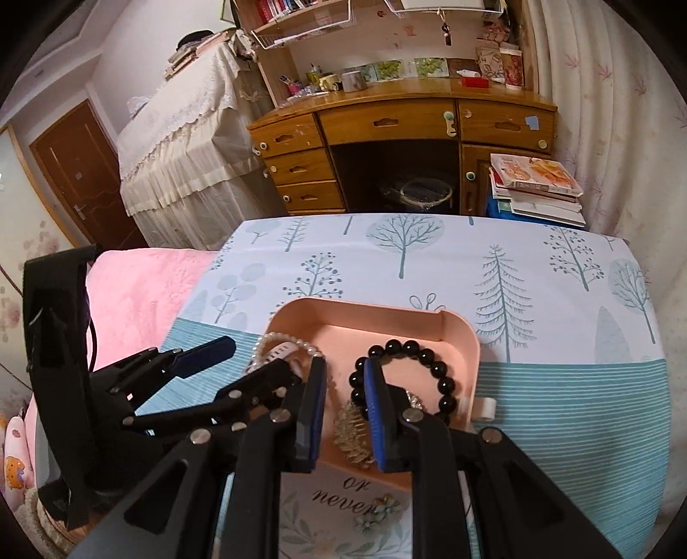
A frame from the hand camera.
Okay, the spot at x=239, y=253 versus the spot at x=241, y=397: which one's closer to the camera? spot at x=241, y=397
How far away does the spot at x=150, y=237 sit from the point where this was shot in centimeters? Digits only. 176.1
From the spot at x=347, y=157, how far is the spot at x=412, y=123 in centimeters? Digits only. 37.5
I need to know which of the spot at x=412, y=123 and the spot at x=347, y=157 is farther from the camera. spot at x=347, y=157
